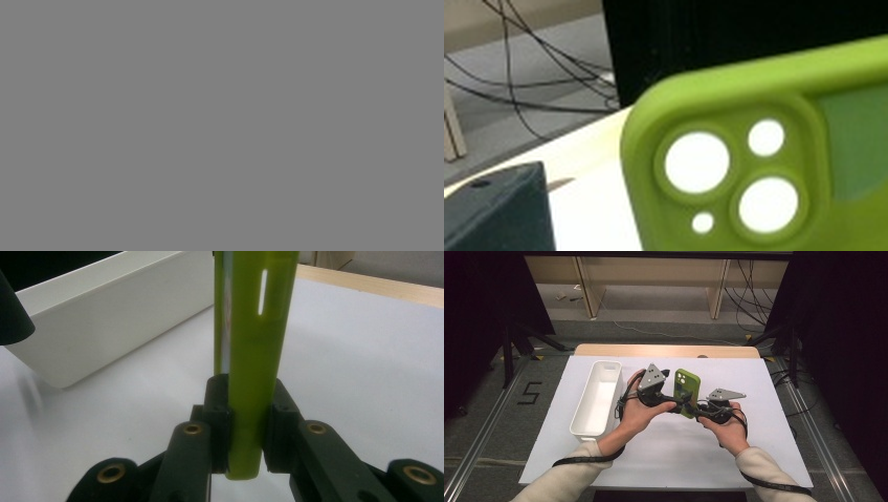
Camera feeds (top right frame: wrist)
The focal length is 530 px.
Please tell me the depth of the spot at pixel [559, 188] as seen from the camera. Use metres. Around 0.441 m.
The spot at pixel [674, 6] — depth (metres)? 1.405 m.
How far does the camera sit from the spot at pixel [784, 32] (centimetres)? The spot at pixel [784, 32] sits about 126.1 cm away.
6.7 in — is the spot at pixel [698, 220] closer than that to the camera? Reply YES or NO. YES
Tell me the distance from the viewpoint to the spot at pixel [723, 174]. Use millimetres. Depth: 107 mm.
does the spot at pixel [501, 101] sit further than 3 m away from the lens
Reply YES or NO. NO
